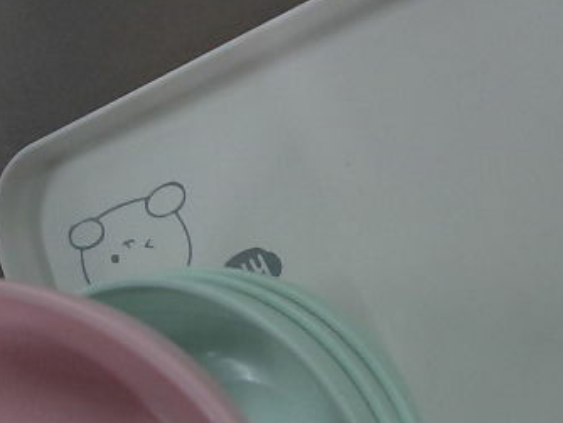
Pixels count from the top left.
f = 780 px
farther from lens, pixel (562, 194) or pixel (64, 96) - Pixel (64, 96).
depth of pixel (450, 31) - 10in.
sensor-to-pixel (381, 204) distance - 11in.
pixel (134, 230) vs pixel (484, 246) closest - Pixel (484, 246).
